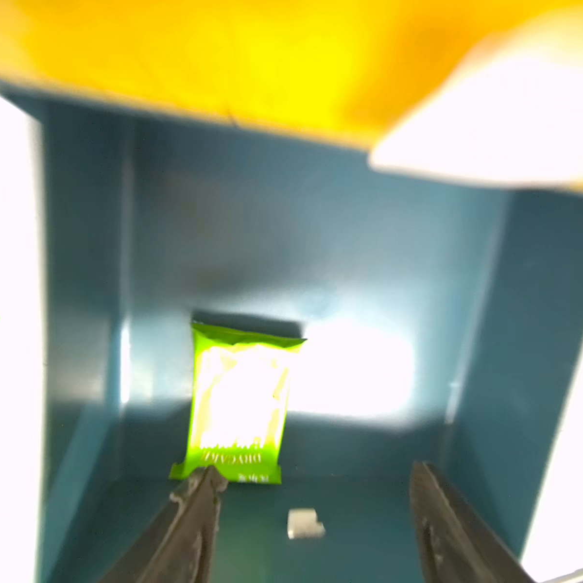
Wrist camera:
Q1. how much sideways and how much vertical for the gripper to target the small white scrap located at column 314, row 531
A rough figure will do. Tell me briefly.
A1. 1 cm to the right and 8 cm down, roughly.

Q2. Estimate how much forward motion is left before the fingertips come level with the small white scrap located at column 314, row 531. A rough figure will do. Answer in a sentence.
A2. That'd be 3 cm.

